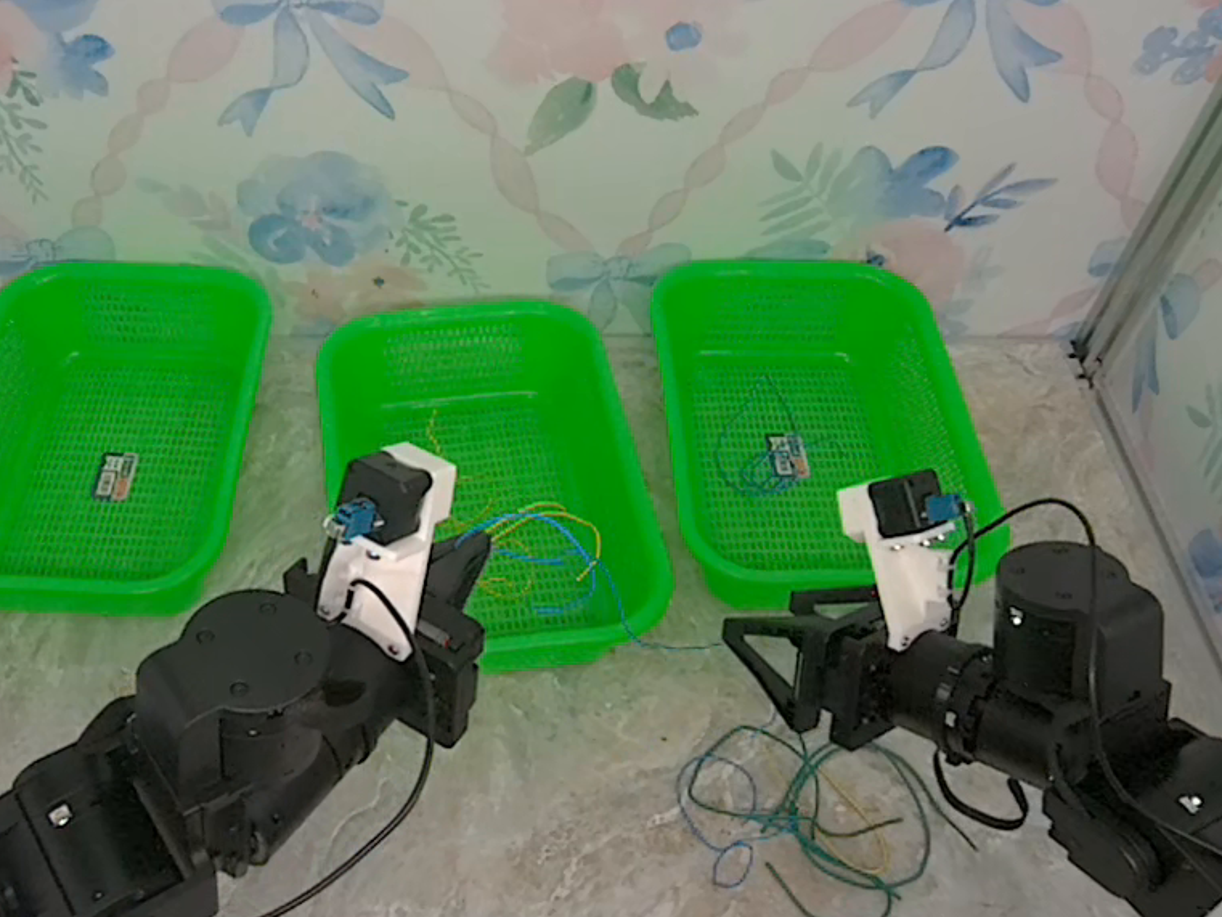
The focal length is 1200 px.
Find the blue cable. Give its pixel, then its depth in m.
(744, 440), 1.155 m
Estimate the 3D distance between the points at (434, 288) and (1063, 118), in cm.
59.7
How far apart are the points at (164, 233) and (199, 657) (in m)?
0.790
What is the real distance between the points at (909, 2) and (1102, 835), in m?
0.714
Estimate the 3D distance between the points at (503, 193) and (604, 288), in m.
0.161
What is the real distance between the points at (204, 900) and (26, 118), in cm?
80.9
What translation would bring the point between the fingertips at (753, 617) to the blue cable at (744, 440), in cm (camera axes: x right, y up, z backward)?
9.5, 11.8, -41.7
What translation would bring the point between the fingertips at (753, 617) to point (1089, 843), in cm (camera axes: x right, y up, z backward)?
10.1, -7.7, 19.9
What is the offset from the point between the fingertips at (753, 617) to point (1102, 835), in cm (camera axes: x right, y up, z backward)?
10.3, -7.1, 20.6
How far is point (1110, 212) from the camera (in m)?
1.147
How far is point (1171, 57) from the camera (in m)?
1.022
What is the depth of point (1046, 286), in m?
1.216
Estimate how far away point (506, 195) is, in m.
1.134
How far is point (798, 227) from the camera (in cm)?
115.5
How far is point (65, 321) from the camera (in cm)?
117.2
